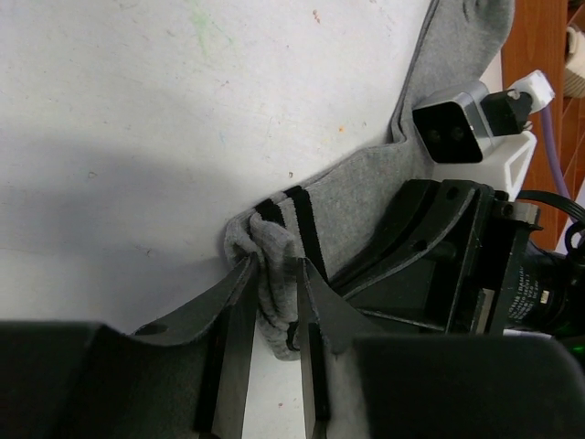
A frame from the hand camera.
I want to know how far the surface at column 126, row 133 is from the camera. Roughly is fine.
12 cm
I want to know how far the surface at column 191, row 269 is from the camera. Roughly is fine.
14 cm
I want to know how far the surface at column 386, row 352 is from the camera. Roughly is fine.
3 cm
I want to know how far the surface at column 142, row 74 is from the camera. Roughly is fine.
12 cm
I want to know how far the surface at column 211, row 242 is from the camera. Roughly is fine.
15 cm
I want to know how far the surface at column 98, row 248 is from the camera. Roughly is fine.
12 cm
Checking: how far is the surface at column 142, row 74 from the surface at column 98, row 248? Roughly is fine.
6 cm
